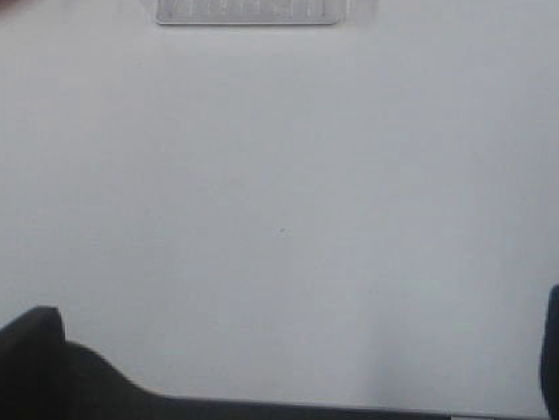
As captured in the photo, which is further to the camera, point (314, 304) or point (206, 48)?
point (206, 48)

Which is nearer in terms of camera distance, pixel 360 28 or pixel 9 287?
pixel 9 287

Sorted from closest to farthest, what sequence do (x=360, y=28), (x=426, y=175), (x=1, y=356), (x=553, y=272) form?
1. (x=1, y=356)
2. (x=553, y=272)
3. (x=426, y=175)
4. (x=360, y=28)

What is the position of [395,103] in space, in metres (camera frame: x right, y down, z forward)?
(0.067, -0.061, 0.377)

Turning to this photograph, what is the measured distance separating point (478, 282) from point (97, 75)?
24.9 cm

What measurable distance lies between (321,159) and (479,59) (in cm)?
11.2

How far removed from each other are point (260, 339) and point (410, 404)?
0.078 m

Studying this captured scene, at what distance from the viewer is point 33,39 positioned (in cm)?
41.5

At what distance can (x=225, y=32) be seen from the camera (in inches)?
15.93

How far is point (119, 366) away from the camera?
0.338 metres

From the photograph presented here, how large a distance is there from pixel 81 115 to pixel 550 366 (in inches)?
12.96

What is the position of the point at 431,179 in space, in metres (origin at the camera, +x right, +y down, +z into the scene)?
(0.083, -0.017, 0.359)

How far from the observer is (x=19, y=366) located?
0.103m

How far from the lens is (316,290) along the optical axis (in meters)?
0.343

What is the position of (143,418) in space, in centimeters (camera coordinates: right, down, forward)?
(-6.5, 9.9, 32.8)

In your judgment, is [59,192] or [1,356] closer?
[1,356]

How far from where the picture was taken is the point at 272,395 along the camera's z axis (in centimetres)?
32.7

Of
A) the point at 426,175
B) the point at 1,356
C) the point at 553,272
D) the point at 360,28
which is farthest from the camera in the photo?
the point at 360,28

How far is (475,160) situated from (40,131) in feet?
0.816

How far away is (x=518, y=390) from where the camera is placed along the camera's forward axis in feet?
1.043

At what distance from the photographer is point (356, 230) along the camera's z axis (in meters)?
0.352

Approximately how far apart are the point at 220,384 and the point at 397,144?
15.8 cm

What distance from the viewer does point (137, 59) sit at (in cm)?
40.3
